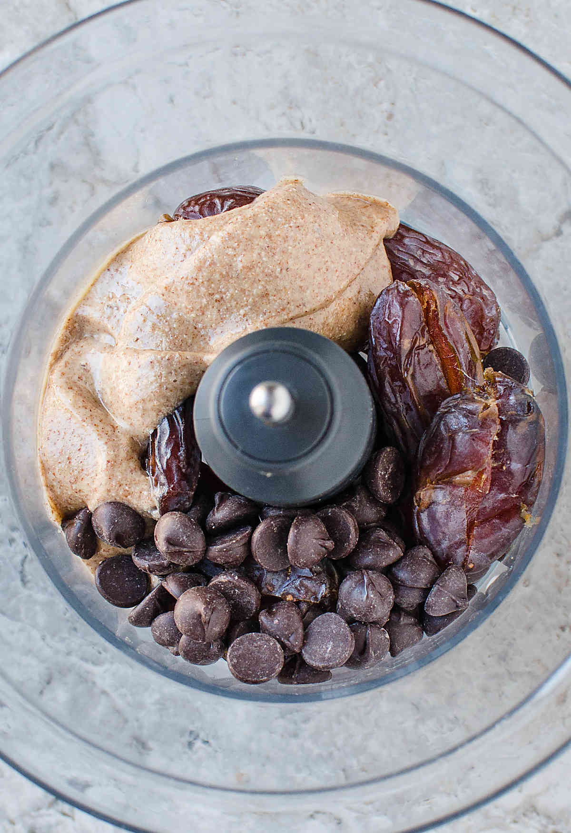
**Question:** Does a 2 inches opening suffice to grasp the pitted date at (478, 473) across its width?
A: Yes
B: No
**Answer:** A

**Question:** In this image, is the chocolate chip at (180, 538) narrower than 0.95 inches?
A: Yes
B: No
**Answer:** A

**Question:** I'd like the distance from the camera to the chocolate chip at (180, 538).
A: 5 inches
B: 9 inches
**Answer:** B

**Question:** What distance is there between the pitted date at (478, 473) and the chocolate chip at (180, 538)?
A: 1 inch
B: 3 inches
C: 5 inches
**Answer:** B

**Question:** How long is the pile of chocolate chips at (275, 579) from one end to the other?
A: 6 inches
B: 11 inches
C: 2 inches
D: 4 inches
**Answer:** D

